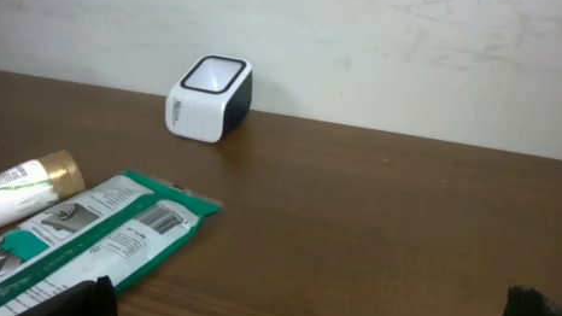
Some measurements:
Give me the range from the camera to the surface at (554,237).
About 39.6 centimeters.
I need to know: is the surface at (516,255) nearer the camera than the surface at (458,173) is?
Yes.
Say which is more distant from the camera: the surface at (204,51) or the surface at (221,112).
The surface at (204,51).
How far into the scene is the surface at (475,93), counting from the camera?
About 54.8 centimeters.
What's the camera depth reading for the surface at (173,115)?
About 54.9 centimeters.
